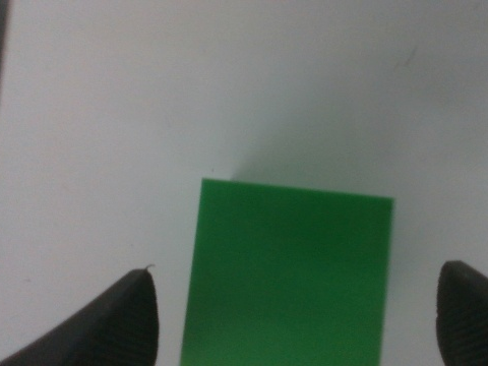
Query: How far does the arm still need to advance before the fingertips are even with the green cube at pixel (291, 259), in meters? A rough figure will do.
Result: 0.02 m
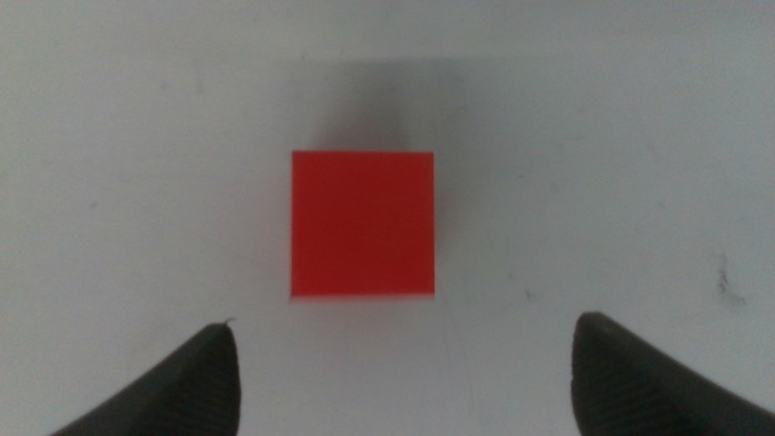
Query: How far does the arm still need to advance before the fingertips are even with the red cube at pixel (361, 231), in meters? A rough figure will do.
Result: 0.08 m
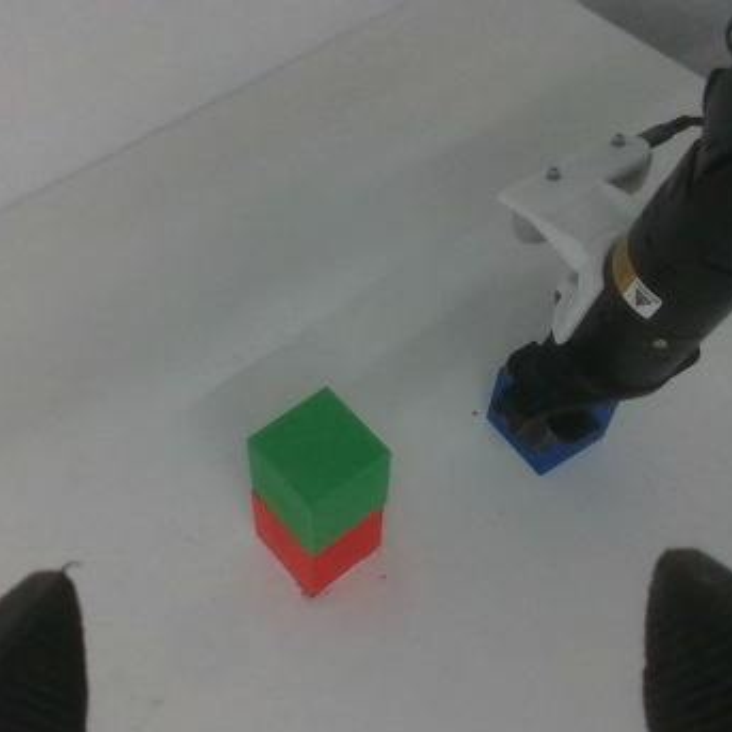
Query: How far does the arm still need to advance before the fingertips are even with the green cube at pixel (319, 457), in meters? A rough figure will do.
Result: 0.31 m
